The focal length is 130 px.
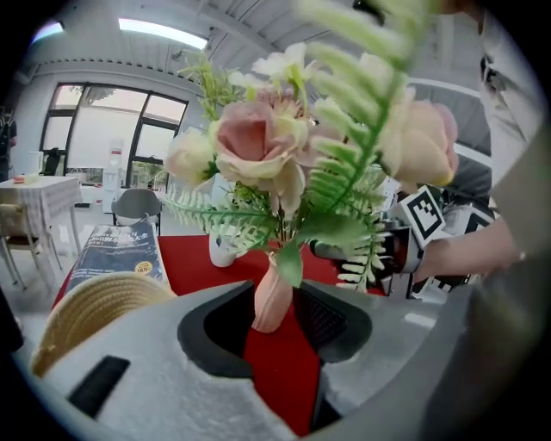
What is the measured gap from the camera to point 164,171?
231.3 centimetres

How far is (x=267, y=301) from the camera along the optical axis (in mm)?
173

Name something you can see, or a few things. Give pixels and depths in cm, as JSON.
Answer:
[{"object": "ribbed pink vase", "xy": [274, 296], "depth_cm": 17.1}]

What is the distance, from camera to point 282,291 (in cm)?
17.2

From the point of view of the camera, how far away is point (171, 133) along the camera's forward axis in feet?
7.080

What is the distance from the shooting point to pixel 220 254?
29.6 cm
